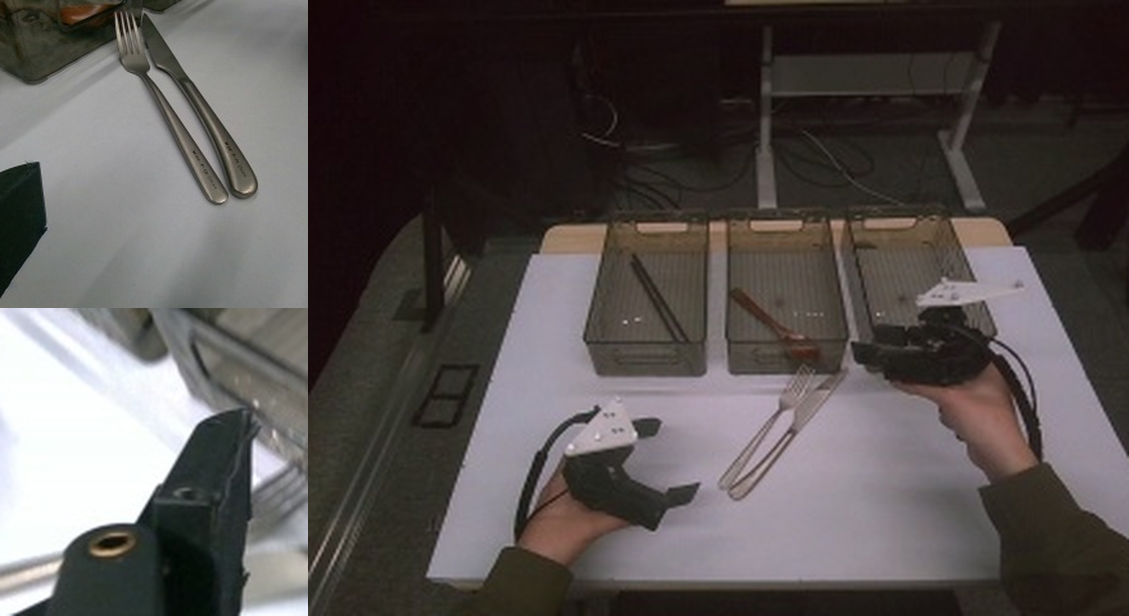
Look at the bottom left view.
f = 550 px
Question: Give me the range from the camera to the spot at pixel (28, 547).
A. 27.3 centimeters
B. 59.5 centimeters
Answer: A

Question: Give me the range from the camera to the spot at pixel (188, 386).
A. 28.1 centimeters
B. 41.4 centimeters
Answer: A

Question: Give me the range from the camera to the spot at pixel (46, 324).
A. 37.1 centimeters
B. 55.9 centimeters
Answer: A

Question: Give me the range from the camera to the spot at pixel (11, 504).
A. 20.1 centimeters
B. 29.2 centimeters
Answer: B

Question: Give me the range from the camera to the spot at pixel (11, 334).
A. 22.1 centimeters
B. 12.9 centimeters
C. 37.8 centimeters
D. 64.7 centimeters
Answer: C

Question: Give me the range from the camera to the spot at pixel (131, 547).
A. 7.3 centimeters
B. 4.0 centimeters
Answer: A

